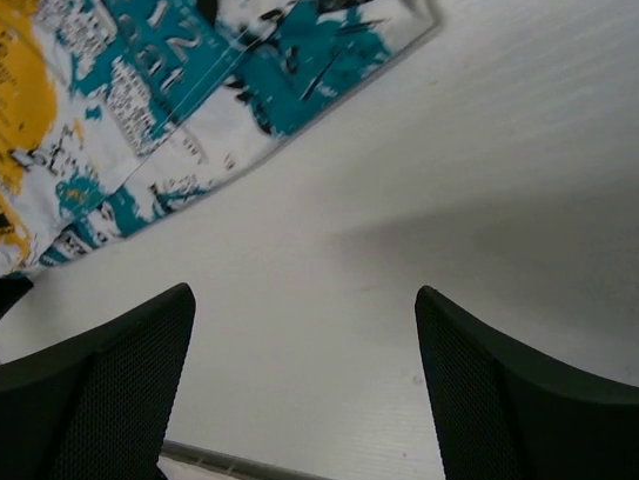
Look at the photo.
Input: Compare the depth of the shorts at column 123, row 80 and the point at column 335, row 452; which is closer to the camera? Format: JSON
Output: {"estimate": "shorts at column 123, row 80"}
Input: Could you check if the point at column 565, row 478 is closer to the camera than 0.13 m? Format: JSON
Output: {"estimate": true}
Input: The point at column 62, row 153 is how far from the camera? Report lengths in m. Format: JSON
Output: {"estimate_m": 0.287}
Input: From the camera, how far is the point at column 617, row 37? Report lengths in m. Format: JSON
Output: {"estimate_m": 0.116}
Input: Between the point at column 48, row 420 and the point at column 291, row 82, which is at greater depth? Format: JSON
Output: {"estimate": "point at column 291, row 82"}
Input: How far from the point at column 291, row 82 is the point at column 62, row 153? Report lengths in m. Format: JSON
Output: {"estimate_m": 0.189}
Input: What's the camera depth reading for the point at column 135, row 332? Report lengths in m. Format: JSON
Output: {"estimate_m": 0.102}
